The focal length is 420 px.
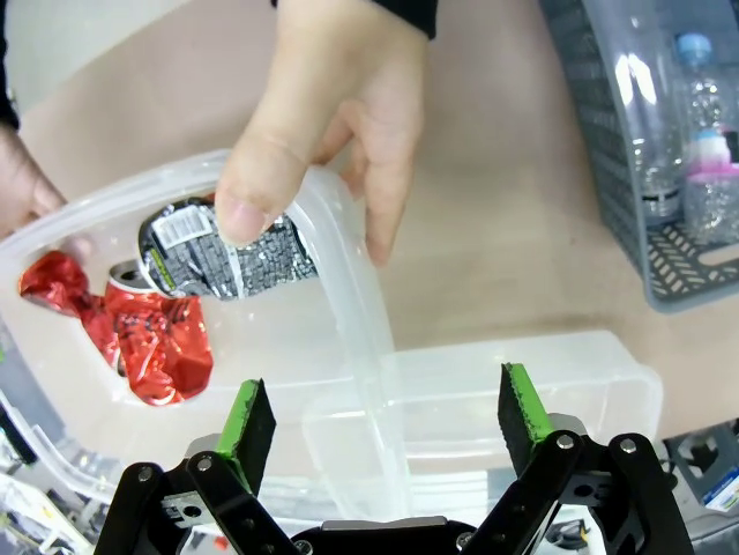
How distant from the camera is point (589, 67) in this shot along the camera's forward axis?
7.77 inches

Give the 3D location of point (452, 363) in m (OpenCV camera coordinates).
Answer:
(0.079, 0.074, 0.396)

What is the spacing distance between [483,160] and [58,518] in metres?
1.95

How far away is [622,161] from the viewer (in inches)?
7.96

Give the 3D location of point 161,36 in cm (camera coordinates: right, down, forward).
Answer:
(-20.6, -24.7, 32.5)

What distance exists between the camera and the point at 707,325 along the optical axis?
355 millimetres

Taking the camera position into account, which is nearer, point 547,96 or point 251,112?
point 547,96

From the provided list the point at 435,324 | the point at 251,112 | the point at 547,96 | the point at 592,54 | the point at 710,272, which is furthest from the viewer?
the point at 435,324

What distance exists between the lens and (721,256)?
10.80 inches

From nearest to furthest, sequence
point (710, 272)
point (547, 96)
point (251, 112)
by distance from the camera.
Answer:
1. point (710, 272)
2. point (547, 96)
3. point (251, 112)

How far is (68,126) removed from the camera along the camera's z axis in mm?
383

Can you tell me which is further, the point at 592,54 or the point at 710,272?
the point at 710,272

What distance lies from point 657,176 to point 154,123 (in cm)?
46.7

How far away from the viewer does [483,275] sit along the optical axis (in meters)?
0.38

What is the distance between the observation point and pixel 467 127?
0.33m

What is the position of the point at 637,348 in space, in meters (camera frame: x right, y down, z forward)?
(0.288, 0.066, 0.384)

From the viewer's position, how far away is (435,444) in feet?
1.60

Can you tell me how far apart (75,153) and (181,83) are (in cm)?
18.2

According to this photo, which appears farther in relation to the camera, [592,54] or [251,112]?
[251,112]

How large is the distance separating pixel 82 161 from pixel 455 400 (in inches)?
20.49

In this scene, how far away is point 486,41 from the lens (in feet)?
0.95

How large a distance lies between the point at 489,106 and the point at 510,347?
22.6cm

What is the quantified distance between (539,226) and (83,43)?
52.3cm
